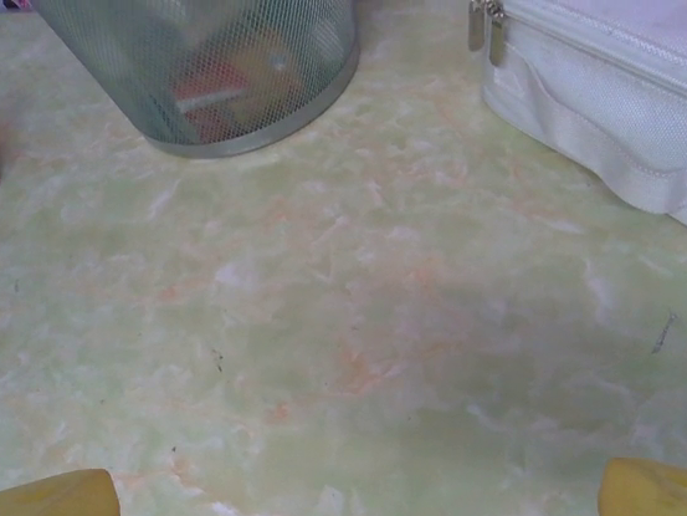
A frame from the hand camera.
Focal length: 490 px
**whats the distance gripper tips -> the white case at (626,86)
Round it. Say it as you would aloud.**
Twenty-five centimetres

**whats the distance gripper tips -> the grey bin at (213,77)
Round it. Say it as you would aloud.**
Thirty-one centimetres

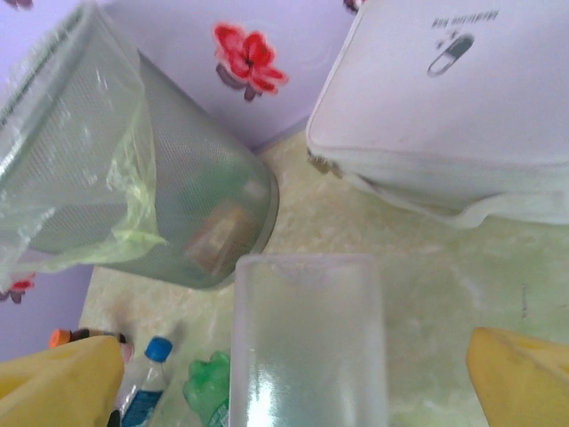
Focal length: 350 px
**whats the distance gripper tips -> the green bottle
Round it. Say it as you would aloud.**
Twenty-nine centimetres

